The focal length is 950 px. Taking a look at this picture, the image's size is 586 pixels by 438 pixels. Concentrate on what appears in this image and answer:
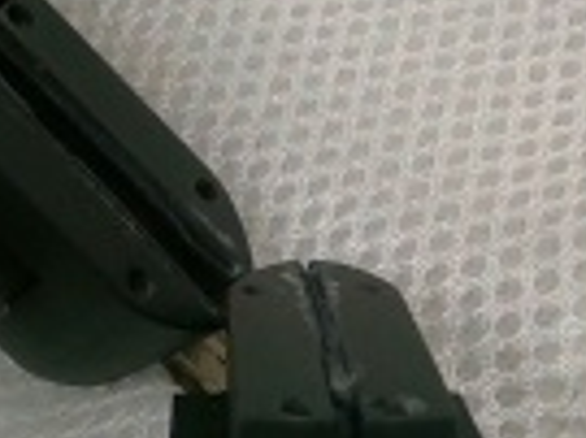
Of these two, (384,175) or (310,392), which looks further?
(384,175)

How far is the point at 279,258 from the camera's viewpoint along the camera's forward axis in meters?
0.11

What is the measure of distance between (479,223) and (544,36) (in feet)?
0.10

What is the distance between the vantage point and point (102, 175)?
0.354 ft

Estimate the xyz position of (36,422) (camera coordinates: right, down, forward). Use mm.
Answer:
(-29, 23, 102)

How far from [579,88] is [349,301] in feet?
0.14

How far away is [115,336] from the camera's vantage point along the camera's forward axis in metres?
0.10

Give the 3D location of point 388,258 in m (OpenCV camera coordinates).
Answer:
(0.010, 0.005, 0.106)

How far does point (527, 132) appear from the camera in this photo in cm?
11.2

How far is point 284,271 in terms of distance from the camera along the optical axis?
0.348ft

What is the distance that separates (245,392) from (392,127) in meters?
0.05

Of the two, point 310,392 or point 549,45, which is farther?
point 549,45

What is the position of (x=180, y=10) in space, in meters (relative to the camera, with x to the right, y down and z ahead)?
(-0.017, -0.031, 0.143)

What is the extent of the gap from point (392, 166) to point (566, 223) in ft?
0.07

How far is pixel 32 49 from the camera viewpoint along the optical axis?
10.8cm

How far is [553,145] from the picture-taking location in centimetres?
11.0

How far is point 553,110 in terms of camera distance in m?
0.11

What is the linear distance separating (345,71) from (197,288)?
0.04 m

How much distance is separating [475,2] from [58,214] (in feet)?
0.20

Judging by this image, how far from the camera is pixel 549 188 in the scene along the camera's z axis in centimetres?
10.6
